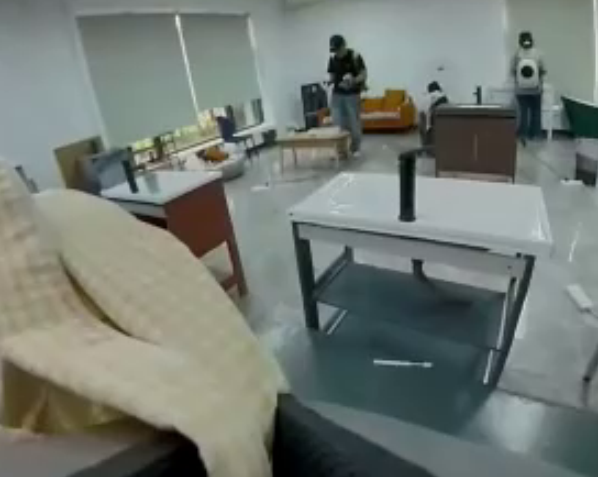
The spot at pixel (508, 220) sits 0.79 m from the camera.
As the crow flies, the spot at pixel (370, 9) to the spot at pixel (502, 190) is 5.69 m.
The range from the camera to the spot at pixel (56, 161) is 3.18 m.
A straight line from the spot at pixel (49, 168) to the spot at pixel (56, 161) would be 0.11 m long.
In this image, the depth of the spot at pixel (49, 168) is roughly 3.12 m.
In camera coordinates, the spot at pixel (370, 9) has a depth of 5.11 m.
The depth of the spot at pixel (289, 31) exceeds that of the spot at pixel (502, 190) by 4.96 m.
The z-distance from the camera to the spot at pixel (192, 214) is 1.55 m.
